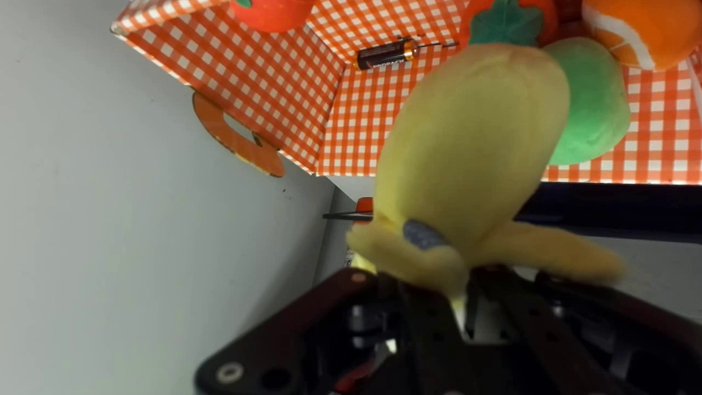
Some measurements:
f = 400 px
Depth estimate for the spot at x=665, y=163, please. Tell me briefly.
Around 21.3 centimeters.
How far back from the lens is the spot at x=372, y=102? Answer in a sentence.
It's 30.2 centimeters away.
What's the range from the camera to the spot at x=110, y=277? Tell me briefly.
Approximately 43.2 centimeters.
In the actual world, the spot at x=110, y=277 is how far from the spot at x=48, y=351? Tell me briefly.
Looks like 8.3 centimeters.
